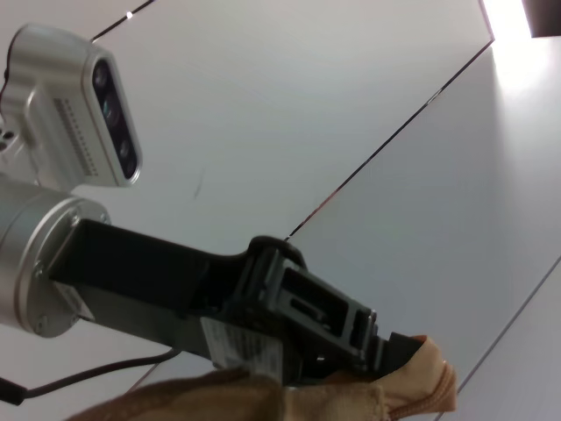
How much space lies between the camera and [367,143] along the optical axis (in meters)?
0.868

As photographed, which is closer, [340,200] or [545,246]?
[545,246]

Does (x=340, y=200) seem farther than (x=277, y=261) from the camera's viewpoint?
Yes

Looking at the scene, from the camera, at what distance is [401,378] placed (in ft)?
0.624

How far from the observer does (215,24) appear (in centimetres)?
74.8

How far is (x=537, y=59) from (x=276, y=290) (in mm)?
826

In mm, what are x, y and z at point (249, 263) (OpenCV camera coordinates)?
(-13, 19, 189)

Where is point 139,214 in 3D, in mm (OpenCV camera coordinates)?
(-201, 4, 731)

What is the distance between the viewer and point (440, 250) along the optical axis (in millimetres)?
651

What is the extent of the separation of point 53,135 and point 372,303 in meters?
0.456

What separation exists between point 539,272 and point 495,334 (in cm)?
8.7

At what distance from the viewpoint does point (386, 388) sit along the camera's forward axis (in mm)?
188

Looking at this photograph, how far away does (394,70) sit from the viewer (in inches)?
34.63

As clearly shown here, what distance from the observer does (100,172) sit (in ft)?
0.949

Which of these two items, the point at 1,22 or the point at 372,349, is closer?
the point at 372,349

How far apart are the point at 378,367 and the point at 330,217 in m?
0.596

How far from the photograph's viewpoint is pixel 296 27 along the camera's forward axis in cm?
80.2

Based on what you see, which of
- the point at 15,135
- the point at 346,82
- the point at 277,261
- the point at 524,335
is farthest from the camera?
the point at 346,82

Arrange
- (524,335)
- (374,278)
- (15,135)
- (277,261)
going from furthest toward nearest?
(374,278) > (524,335) > (15,135) > (277,261)

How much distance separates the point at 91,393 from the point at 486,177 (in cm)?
58.4

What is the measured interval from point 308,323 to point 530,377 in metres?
0.394

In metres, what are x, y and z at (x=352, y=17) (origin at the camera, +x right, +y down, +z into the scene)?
(0.105, -0.306, 0.842)

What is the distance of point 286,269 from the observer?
0.184m
